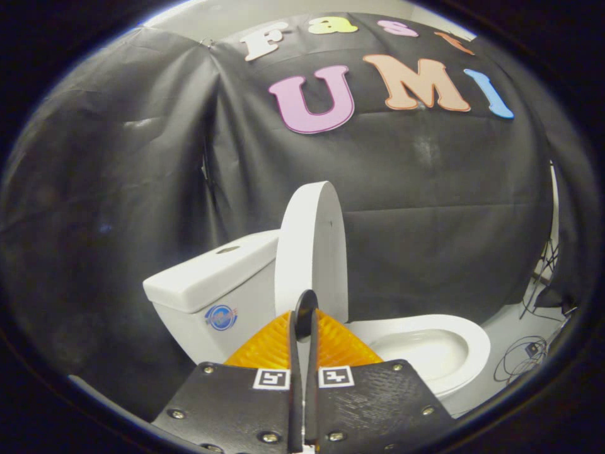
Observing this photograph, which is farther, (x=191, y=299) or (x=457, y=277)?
(x=457, y=277)

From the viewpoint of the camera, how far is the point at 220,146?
0.69 metres

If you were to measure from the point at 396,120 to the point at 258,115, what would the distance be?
538 millimetres

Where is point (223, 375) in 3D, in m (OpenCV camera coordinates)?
(-0.033, 0.069, 0.058)

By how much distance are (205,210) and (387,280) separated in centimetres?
70.9

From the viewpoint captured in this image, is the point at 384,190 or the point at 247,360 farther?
the point at 384,190

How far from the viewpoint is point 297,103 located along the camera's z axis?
66.3cm

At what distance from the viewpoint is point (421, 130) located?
0.54 metres

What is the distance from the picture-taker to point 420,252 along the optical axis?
635 millimetres

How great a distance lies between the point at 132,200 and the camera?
44.5cm

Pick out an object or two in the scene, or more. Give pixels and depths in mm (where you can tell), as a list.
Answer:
- toilet lid [312,252]
- wall cloth [431,214]: 599 mm
- tank [213,287]: 217 mm
- open bowl [431,350]: 352 mm

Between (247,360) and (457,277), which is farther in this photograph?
(457,277)

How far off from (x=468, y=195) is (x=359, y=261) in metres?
0.49

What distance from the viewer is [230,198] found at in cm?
69.9

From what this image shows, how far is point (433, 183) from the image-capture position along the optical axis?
0.58m

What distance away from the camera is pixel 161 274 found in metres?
0.23

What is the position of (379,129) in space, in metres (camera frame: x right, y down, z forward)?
(0.258, -0.383, 0.596)

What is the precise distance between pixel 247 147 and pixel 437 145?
0.70 metres
